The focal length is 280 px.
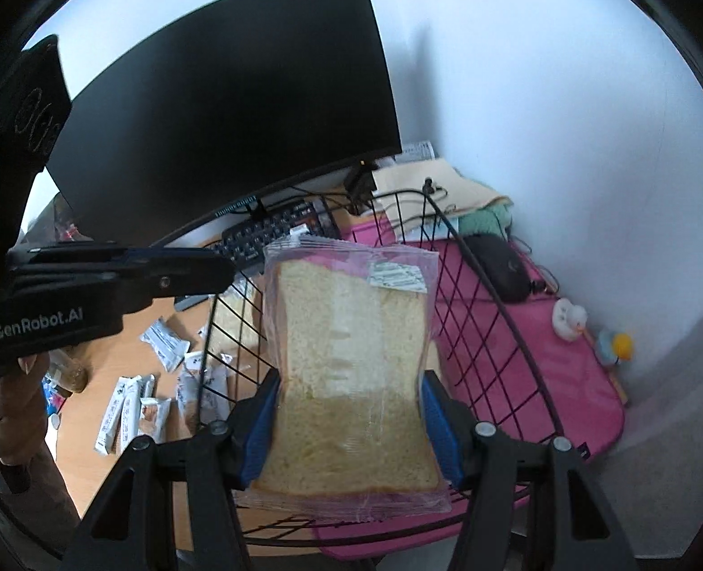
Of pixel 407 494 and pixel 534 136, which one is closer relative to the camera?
pixel 407 494

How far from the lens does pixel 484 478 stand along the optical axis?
52 millimetres

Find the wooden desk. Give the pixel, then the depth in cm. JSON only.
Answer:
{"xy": [131, 360], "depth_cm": 36.5}

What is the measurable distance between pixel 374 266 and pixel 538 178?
309mm

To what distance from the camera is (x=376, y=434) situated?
96 millimetres

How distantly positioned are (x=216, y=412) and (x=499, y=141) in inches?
20.52

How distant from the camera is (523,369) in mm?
232

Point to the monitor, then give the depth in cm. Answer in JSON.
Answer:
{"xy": [225, 112], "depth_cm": 29.9}

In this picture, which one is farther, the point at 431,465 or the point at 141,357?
the point at 141,357

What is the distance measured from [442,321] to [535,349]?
0.11 metres

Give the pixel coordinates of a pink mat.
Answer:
[586, 382]

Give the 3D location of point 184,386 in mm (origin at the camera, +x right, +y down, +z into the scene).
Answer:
(-194, 115, 264)

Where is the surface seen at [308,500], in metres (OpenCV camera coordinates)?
(-0.016, 0.079, 0.079)

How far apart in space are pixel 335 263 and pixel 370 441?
0.08 meters

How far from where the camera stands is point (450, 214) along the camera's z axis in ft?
1.22

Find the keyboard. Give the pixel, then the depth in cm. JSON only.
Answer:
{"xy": [271, 234], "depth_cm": 44.1}

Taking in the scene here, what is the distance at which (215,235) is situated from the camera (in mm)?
575

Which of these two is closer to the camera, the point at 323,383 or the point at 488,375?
the point at 323,383

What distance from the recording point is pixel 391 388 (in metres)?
0.11

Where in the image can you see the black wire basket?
(501, 311)

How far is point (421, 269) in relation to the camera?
13.4 centimetres

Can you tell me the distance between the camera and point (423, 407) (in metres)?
0.10
